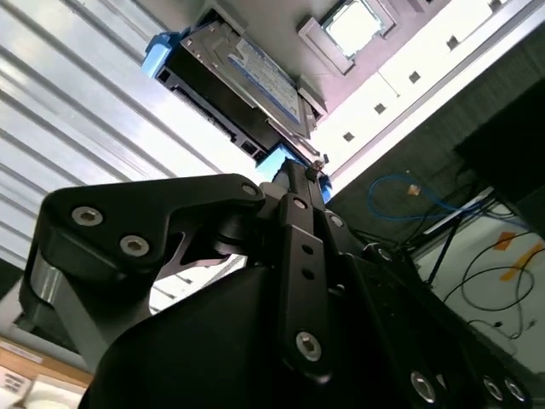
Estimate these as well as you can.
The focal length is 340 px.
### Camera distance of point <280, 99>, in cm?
21.3

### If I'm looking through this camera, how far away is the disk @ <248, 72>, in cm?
19.8

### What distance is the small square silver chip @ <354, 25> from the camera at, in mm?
266

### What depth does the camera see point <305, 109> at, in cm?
25.1

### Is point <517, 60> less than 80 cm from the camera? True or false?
False

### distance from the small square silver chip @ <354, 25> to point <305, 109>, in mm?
83

